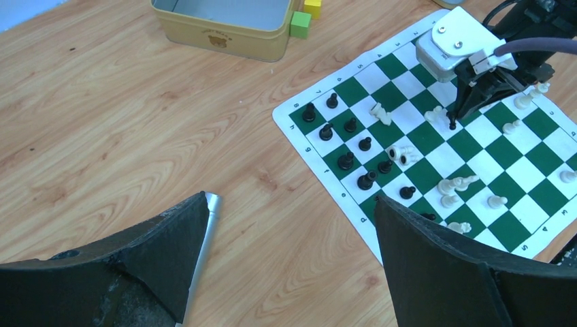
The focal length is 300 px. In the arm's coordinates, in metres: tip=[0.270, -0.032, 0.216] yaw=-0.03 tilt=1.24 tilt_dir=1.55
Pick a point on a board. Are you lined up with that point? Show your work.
Board: at (518, 161)
Spot straight below the gripper: (295, 242)
Error right in the picture ≈ 0.289 m
Error up in the picture ≈ 0.104 m
Picture right, in the arm's axes = (cos(yaw), sin(yaw)) = (cos(-0.03), sin(-0.03)) = (1.000, -0.030)
Picture up, in the arm's axes = (-sin(yaw), cos(yaw)) = (0.030, 1.000)
Move = error right × picture right + error up × picture up = 0.289 × (1.000, -0.030) + 0.104 × (0.030, 1.000) = (0.292, 0.095) m
New position = tip + move = (0.270, -0.032) + (0.292, 0.095) = (0.562, 0.063) m
Distance to move = √(0.292² + 0.095²) = 0.307 m
Lined up (within 0.02 m)? 0.307 ≥ 0.02, so no
